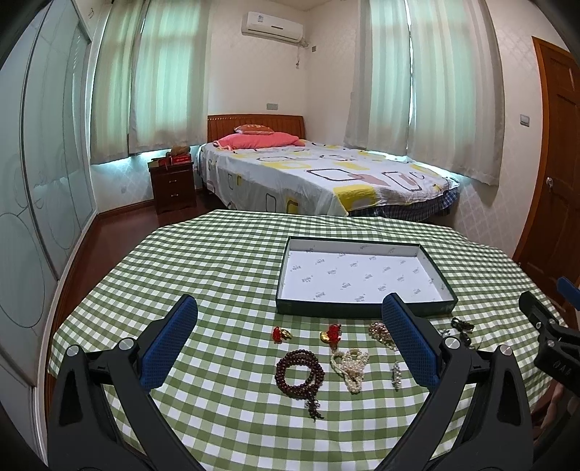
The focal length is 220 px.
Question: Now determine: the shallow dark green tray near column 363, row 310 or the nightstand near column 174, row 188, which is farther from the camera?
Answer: the nightstand

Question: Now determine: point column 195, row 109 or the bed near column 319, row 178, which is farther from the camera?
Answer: point column 195, row 109

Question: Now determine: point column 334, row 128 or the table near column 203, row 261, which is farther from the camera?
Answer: point column 334, row 128

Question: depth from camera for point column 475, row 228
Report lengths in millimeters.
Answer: 1397 mm

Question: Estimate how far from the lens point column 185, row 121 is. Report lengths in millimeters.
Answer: 2008 mm

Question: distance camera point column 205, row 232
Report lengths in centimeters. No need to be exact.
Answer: 60 cm

